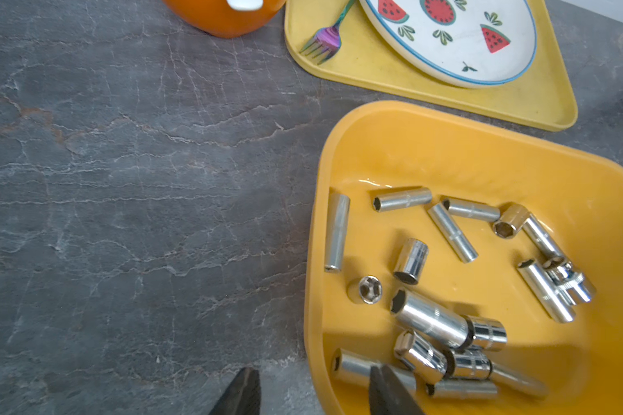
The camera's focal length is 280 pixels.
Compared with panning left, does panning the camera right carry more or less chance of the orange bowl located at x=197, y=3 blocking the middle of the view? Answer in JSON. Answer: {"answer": "less"}
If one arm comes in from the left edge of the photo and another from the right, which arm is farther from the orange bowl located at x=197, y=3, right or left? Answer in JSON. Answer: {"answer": "right"}
